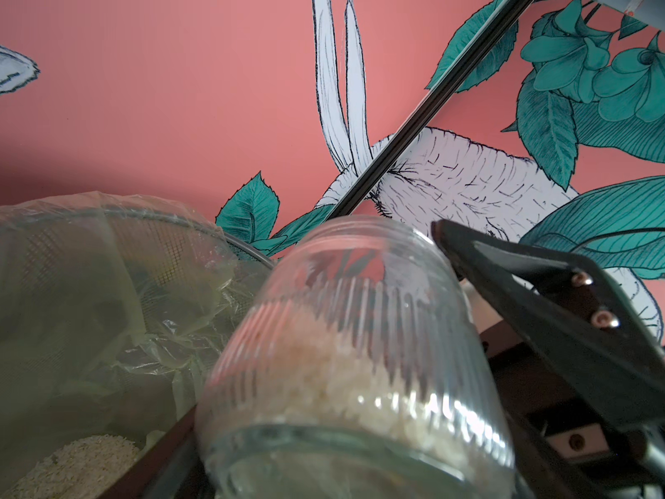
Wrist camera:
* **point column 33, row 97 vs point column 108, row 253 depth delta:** 85 millimetres
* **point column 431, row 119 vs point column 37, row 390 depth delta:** 465 millimetres
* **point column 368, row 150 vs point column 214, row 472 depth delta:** 629 millimetres
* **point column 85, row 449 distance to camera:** 322 millimetres
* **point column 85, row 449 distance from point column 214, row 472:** 384 millimetres
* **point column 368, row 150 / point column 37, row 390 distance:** 653 millimetres
